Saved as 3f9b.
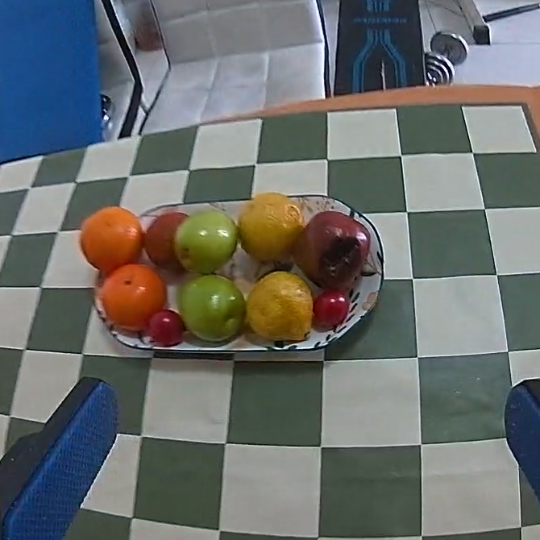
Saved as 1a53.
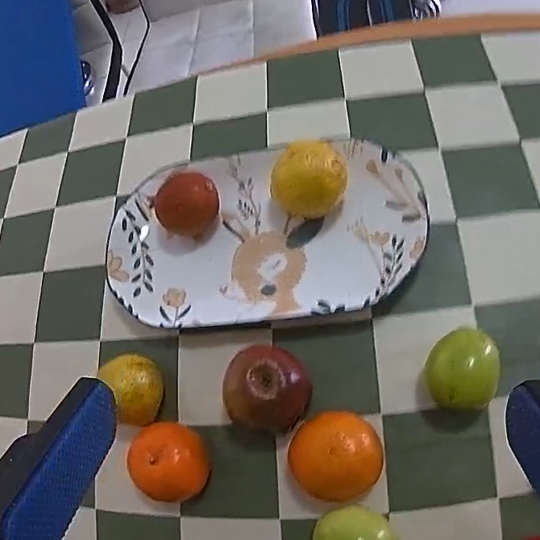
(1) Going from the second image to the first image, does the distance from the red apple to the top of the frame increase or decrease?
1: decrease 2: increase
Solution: 1: decrease
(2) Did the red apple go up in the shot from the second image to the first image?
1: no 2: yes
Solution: 2: yes
